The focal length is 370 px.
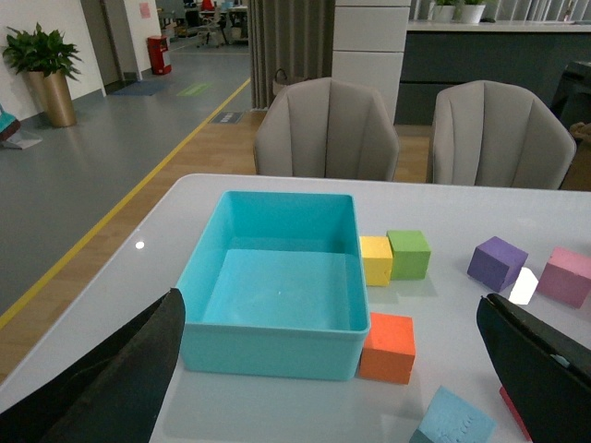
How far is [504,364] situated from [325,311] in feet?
1.535

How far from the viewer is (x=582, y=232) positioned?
2.436ft

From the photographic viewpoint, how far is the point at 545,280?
22.70 inches

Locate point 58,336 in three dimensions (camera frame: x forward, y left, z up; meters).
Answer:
(0.517, 0.335, -0.156)

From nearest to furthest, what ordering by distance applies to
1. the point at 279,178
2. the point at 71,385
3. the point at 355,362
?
the point at 71,385 → the point at 355,362 → the point at 279,178

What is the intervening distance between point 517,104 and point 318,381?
97.5cm

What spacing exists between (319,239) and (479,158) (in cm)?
64.9

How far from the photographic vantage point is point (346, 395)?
439mm

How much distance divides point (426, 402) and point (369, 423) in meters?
0.075

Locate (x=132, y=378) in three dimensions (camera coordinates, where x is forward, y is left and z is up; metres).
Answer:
(0.075, 0.033, -0.031)

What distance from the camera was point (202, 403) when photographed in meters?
0.431

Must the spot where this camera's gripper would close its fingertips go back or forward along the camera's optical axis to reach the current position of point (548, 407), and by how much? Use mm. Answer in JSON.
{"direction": "back", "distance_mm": 25}

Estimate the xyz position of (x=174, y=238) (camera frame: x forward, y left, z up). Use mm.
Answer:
(726, 238, -24)

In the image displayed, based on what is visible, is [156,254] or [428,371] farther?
[156,254]

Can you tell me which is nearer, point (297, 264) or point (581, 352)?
point (581, 352)

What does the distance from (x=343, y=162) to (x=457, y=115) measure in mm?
338

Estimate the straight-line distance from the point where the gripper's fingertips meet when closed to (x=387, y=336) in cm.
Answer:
36.4

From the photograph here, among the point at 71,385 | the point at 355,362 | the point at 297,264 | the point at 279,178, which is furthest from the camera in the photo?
the point at 279,178

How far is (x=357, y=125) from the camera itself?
40.39 inches

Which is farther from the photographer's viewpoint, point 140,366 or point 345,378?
point 345,378

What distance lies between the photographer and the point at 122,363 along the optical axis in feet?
0.233

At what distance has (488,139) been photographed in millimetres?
1045

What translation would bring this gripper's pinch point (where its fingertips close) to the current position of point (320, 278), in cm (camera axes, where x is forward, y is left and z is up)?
(51.0, -3.4, -6.4)

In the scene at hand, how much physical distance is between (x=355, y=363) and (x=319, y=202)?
0.309 metres

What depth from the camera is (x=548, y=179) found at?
40.87 inches

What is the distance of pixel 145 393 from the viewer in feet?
0.263

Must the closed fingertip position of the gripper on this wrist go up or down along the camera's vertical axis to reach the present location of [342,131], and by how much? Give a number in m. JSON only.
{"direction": "up", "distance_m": 0.291}
